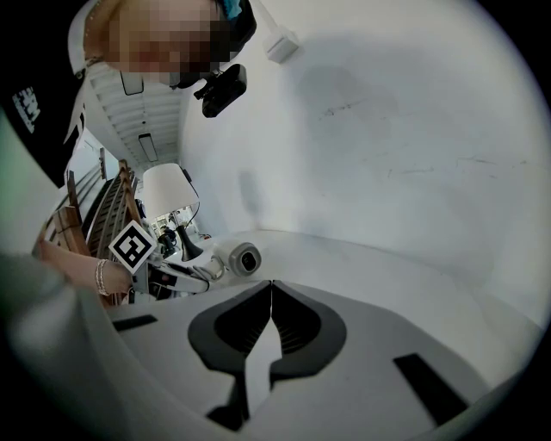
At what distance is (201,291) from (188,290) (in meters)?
0.03

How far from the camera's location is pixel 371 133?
18.6 cm

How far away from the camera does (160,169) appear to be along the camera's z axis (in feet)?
1.15

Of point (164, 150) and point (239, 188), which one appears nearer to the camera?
point (239, 188)

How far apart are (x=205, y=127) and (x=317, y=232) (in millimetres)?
1108

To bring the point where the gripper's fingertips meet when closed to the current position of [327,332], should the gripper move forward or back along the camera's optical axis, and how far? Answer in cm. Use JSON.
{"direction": "back", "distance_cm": 5.9}

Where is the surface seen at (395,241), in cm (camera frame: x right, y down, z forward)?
(25.0, 4.9, 21.0)

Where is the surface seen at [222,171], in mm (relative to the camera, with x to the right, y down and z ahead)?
(-339, -303, 799)

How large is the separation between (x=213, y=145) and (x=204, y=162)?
0.39 metres

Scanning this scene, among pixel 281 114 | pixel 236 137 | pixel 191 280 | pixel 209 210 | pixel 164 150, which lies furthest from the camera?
pixel 164 150

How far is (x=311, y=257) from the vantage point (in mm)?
305

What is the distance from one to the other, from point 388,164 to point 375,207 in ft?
0.29

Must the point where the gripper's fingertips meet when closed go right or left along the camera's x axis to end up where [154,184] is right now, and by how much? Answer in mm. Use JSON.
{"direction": "left", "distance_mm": 394}

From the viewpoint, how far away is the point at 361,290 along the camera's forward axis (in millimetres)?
171

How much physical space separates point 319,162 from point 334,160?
0.04 meters

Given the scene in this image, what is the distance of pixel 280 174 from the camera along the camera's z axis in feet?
1.37

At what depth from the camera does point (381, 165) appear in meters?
0.20

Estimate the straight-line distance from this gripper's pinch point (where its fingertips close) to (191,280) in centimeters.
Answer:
18.1

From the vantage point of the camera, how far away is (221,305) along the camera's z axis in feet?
0.22

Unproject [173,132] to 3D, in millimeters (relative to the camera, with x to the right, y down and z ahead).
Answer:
(-2644, -2253, 2546)

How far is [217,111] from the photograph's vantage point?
146mm

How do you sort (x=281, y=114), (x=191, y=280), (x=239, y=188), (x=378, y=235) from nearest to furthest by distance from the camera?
(x=191, y=280) < (x=378, y=235) < (x=281, y=114) < (x=239, y=188)

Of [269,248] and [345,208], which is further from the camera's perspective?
[269,248]

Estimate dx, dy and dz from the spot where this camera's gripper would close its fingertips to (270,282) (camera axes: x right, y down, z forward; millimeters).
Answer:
(4, 1, -5)

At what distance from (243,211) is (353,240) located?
589 millimetres

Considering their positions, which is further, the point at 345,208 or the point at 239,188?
the point at 239,188

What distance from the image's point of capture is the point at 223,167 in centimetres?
76.7
